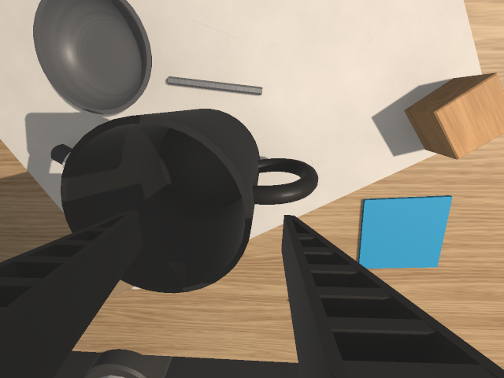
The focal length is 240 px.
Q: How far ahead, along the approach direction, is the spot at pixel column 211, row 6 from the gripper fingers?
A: Approximately 11 cm
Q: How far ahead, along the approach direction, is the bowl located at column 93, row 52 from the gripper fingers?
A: Approximately 11 cm
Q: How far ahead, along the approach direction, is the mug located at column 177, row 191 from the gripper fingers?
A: Approximately 11 cm
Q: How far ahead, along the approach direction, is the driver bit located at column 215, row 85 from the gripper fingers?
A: Approximately 10 cm
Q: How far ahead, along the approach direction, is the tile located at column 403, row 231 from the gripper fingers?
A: Approximately 10 cm
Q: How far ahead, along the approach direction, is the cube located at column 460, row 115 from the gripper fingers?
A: Approximately 6 cm
